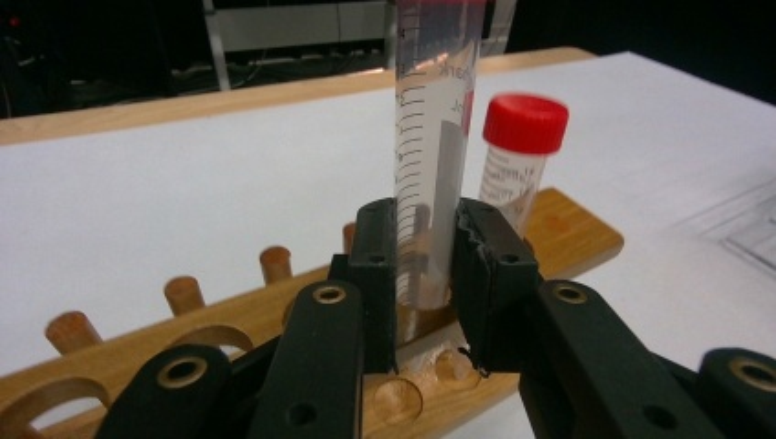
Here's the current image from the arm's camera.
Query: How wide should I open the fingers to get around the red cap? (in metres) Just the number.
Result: 0.019
